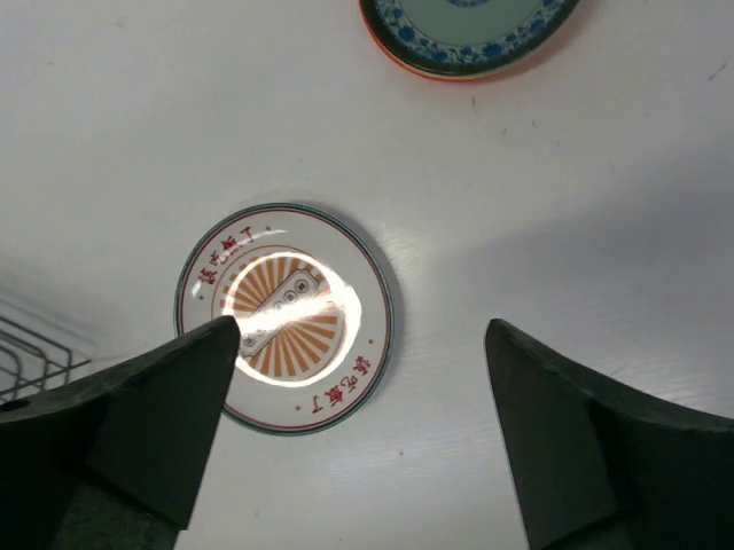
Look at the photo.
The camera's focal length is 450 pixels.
> Looking at this frame, should the TCP go left to align with the sunburst plate at pixel (x=287, y=315)?
Yes.
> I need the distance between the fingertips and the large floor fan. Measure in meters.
I don't see the large floor fan anywhere in the frame.
> Locate the orange-rimmed plate with one point.
(x=465, y=29)
